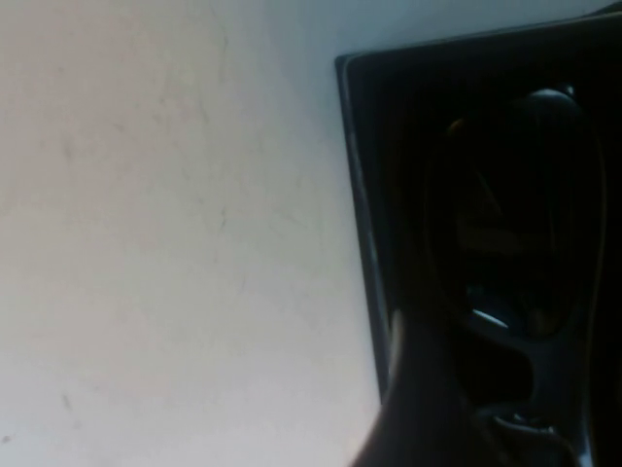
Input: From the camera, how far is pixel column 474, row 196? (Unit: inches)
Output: 6.2 inches
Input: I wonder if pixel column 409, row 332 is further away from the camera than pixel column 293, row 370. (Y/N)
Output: N
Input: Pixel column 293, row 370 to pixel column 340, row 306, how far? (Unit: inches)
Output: 1.0 inches
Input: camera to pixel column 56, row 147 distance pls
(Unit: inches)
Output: 6.6 inches
